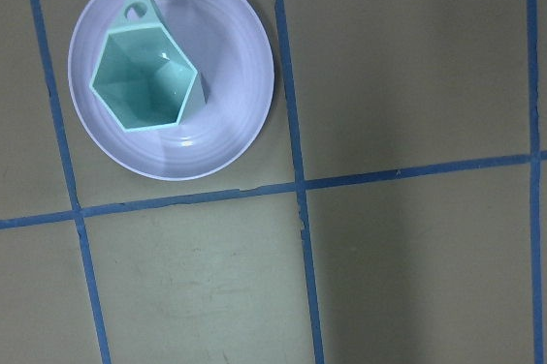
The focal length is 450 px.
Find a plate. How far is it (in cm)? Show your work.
Position in the image: (210, 21)
Edge pixels: (69, 82), (273, 82)
Size in the image = 273 − 69 = 204 px
Real size ≈ 20.1 cm
Depth = focal length × real size ÷ size in the image = 450 × 20.1 ÷ 204 = 44.3 cm
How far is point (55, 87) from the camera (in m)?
0.468
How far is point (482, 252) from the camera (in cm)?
48.1
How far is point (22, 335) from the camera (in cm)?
51.7
